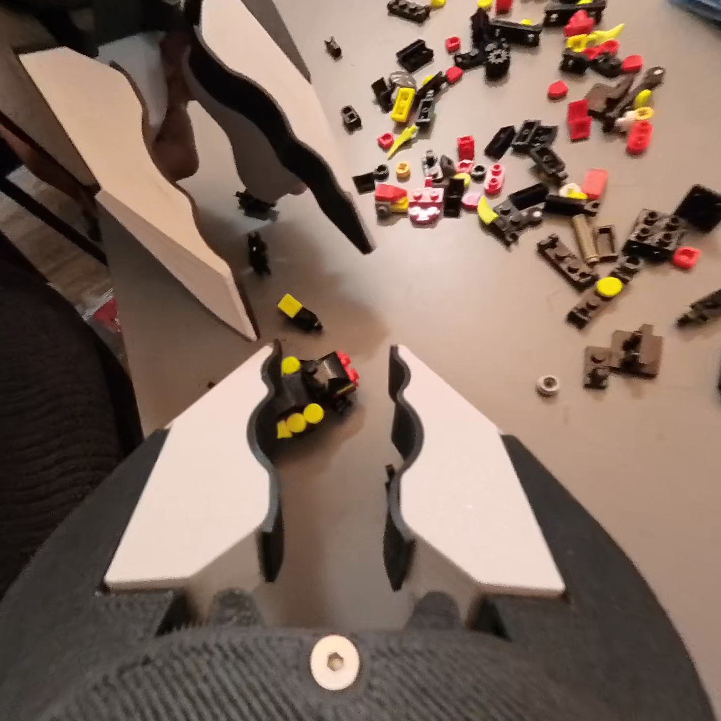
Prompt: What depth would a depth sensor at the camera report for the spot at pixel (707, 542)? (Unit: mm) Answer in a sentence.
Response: The spot at pixel (707, 542) is at a depth of 139 millimeters.

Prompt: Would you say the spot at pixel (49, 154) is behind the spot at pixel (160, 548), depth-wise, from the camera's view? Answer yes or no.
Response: yes

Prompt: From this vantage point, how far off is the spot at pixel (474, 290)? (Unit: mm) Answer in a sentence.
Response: The z-distance from the camera to the spot at pixel (474, 290) is 190 millimeters.

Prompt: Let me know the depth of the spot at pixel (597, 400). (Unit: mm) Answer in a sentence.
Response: In this image, the depth of the spot at pixel (597, 400) is roughly 162 millimeters.

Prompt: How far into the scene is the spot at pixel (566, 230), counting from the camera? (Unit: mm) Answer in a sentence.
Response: The distance between the camera and the spot at pixel (566, 230) comes out to 192 millimeters.

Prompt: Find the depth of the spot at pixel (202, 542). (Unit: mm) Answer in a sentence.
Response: The photo places the spot at pixel (202, 542) at a depth of 65 millimeters.

